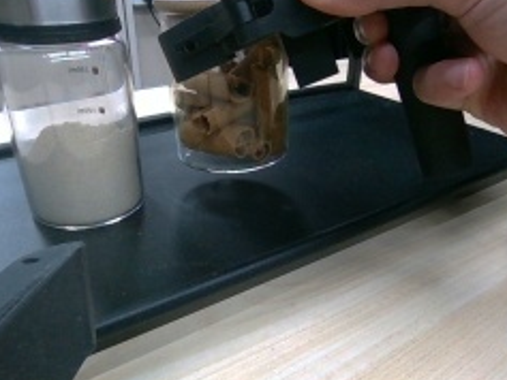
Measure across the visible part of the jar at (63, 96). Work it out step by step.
Physical span ≈ 5.8 cm
Edges: (6, 108), (131, 83)
Span in pixels = √((131 − 6)² + (108 − 83)²) = 127 px
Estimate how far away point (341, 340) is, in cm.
18.0
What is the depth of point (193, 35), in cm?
21.6
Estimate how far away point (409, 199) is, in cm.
27.1
